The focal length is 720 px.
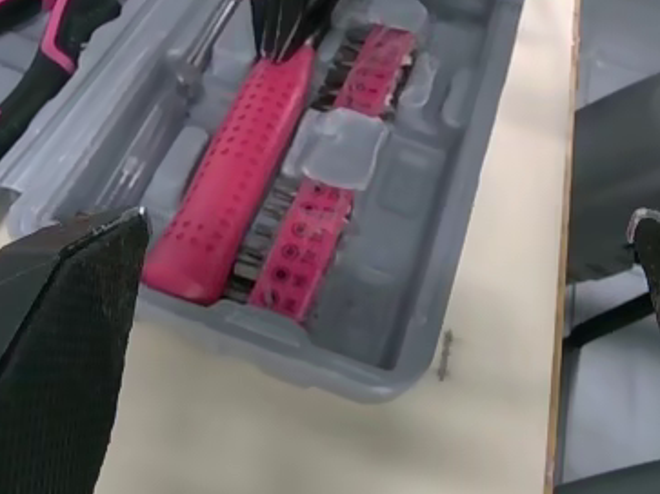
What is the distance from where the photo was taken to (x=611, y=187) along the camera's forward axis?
41.2 cm

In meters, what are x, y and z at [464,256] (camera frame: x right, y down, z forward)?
(0.043, 0.003, 0.225)

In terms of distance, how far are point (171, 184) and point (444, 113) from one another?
3.84 inches

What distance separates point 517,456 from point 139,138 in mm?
143

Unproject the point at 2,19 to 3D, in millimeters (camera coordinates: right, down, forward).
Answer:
(-111, -78, 234)

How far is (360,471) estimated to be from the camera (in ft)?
0.609

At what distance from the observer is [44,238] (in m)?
0.082

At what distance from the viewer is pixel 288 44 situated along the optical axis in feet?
0.731

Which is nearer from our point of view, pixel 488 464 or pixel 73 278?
pixel 73 278

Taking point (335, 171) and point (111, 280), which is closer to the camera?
point (111, 280)

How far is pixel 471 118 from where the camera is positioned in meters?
0.246

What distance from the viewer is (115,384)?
91mm

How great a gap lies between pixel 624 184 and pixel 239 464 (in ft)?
1.014

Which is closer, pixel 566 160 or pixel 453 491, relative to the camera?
pixel 453 491

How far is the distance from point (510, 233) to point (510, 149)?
3.6 cm

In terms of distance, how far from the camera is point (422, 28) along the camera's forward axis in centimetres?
26.6

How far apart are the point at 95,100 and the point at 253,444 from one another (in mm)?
115

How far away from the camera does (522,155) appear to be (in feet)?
0.828

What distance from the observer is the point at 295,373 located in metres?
0.183

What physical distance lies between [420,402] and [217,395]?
0.055 m

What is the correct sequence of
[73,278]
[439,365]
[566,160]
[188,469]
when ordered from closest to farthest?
[73,278] → [188,469] → [439,365] → [566,160]

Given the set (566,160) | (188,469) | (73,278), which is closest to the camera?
(73,278)

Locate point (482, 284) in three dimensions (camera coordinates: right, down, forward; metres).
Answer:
(0.047, 0.011, 0.221)
